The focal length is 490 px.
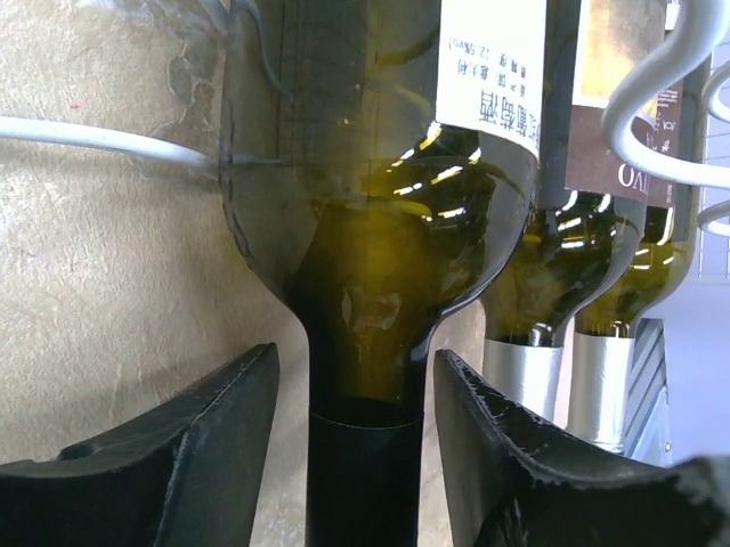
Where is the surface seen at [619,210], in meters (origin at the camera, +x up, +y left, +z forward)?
(0.021, -0.083, 0.157)

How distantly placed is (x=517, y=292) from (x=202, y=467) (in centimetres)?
11.9

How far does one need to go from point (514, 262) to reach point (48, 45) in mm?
140

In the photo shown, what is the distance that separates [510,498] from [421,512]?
0.17 m

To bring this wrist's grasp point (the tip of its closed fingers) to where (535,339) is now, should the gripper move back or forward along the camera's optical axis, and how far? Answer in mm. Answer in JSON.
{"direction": "forward", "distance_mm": 25}

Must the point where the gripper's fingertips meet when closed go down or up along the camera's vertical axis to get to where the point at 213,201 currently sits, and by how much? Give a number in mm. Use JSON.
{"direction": "up", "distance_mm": 46}

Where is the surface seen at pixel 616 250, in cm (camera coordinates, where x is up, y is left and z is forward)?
(0.8, -8.5, 16.4)

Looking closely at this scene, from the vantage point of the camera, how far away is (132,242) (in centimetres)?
12.4

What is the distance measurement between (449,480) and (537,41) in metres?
0.10

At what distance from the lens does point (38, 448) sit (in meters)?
0.11

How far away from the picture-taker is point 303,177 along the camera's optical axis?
9.1 centimetres

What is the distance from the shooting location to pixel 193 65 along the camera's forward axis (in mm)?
134

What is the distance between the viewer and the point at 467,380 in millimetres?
110

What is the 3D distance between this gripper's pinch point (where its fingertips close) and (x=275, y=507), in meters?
0.06

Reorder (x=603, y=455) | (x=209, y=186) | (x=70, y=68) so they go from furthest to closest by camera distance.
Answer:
(x=209, y=186) → (x=70, y=68) → (x=603, y=455)

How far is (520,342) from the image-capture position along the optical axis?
17.5cm

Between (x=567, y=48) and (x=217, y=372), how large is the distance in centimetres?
13.9

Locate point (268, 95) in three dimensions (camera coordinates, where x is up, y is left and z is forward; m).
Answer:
(0.034, 0.018, 0.093)

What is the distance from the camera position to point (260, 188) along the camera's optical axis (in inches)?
3.77

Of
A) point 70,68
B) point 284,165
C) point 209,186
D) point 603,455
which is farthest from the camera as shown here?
point 209,186

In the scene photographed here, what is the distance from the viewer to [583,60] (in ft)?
0.49

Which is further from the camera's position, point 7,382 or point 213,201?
point 213,201

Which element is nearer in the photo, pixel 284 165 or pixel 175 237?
pixel 284 165

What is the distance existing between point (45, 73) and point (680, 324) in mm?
535

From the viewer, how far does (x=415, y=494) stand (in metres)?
0.11

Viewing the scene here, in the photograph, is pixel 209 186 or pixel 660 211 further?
pixel 660 211

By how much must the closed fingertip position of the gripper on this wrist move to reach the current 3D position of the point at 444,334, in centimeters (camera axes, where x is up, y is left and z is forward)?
(-0.2, -3.9, 7.2)
